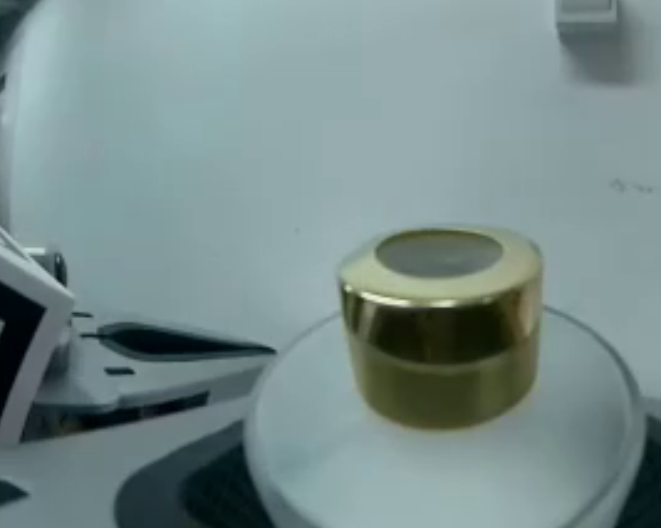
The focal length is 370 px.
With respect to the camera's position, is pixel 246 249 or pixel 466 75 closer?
pixel 466 75

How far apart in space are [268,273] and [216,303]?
0.20m

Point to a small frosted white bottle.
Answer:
(441,492)

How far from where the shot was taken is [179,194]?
3.097ft

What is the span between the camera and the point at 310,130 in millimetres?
674

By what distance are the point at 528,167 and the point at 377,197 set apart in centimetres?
25.2

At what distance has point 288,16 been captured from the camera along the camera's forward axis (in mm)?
671

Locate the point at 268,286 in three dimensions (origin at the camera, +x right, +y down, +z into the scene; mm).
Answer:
(-127, 46, 798)

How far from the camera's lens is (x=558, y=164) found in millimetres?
434

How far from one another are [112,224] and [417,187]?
1050 millimetres

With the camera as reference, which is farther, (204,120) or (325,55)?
(204,120)

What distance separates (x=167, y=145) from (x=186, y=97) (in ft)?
0.45

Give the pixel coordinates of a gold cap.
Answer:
(441, 321)

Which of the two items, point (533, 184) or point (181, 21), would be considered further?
point (181, 21)

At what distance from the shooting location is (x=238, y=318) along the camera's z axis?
34.33 inches

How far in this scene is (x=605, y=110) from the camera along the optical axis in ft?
1.24

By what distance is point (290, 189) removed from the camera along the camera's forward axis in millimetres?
722

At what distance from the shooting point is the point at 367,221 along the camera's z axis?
0.63 m

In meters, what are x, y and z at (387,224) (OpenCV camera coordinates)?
(0.091, -0.064, 0.610)
